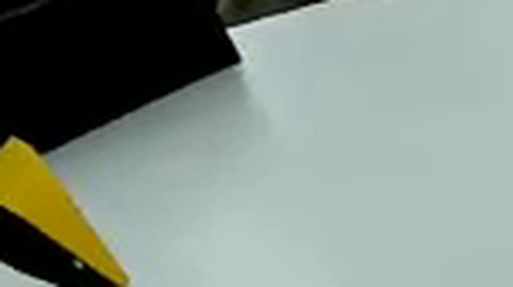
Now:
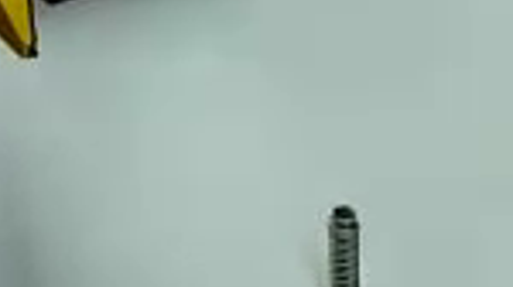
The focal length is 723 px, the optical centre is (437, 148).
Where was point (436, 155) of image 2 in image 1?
out of view
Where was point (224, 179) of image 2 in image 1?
out of view
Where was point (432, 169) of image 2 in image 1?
out of view
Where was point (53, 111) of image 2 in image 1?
out of view
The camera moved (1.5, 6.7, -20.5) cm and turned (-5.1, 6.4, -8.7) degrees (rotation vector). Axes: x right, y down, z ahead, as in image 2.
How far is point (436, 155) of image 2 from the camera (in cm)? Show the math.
In image 1: out of view, so can't triangulate
Depth ≈ 49.0 cm
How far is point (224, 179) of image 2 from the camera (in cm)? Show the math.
In image 1: out of view, so can't triangulate
Depth ≈ 45.0 cm
